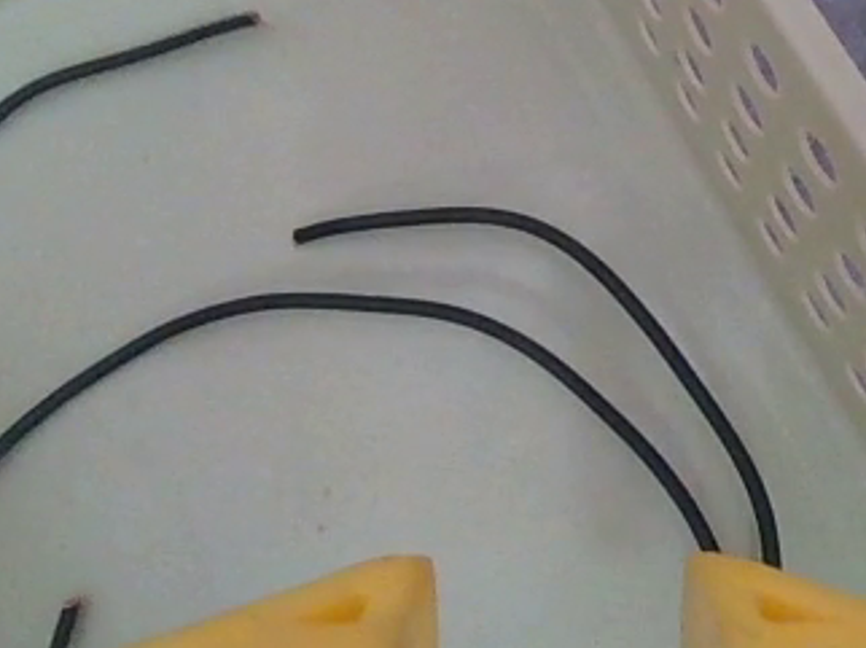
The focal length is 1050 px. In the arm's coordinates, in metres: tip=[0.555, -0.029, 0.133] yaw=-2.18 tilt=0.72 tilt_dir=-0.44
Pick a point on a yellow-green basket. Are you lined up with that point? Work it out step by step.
Yellow-green basket: at (765, 111)
Spot straight below the gripper: (646, 543)
Offset right in the image ≈ 0.023 m
Offset up in the image ≈ 0.063 m
Image right, in the arm's axes = (cos(yaw), sin(yaw)) = (cos(-2.18), sin(-2.18)) = (-0.572, -0.820)
Image up, in the arm's axes = (-sin(yaw), cos(yaw)) = (0.820, -0.572)
Move = offset right × image right + offset up × image up = 0.023 × (-0.572, -0.820) + 0.063 × (0.820, -0.572) = (0.039, -0.055) m
Goal = tip + move = (0.555, -0.029) + (0.039, -0.055) = (0.594, -0.084) m
Length of the move = √(0.039² + (-0.055)²) = 0.067 m
Lined up (within 0.02 m)? 0.067 ≥ 0.02, so no
